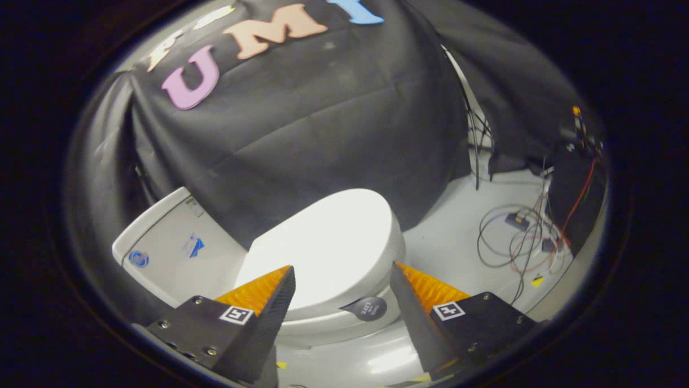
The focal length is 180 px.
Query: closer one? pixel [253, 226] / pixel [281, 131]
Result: pixel [281, 131]
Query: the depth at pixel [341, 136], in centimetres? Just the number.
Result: 61.7
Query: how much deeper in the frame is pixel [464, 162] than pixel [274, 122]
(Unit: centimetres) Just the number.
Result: 20.6
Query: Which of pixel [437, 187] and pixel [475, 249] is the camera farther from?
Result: pixel [437, 187]
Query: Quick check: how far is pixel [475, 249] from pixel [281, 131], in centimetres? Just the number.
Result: 81.6
